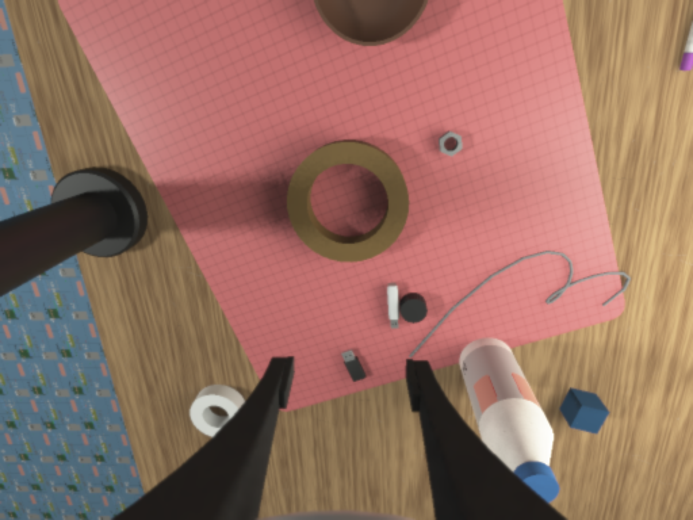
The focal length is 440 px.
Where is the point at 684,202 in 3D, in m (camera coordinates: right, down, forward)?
(0.315, -0.054, 0.408)

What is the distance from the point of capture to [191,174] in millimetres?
431

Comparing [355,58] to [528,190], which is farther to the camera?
[528,190]

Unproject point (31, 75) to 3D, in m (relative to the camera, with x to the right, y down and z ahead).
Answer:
(-0.294, -0.173, 0.409)

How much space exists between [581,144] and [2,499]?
102.66 inches

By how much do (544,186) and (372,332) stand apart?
0.23 meters

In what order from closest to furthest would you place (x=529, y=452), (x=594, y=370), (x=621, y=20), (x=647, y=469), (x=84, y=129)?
(x=529, y=452), (x=621, y=20), (x=84, y=129), (x=594, y=370), (x=647, y=469)

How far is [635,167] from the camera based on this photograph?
15.77 inches

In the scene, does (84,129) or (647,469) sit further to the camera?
(647,469)

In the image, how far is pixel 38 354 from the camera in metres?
1.65

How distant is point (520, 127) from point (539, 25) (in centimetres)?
8.3

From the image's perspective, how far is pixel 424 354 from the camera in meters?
0.48

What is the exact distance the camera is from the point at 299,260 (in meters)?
0.46

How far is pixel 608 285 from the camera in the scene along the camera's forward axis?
1.448 ft

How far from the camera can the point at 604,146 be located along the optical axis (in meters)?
0.40

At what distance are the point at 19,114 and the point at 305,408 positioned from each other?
4.591 ft

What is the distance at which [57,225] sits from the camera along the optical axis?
13.89 inches
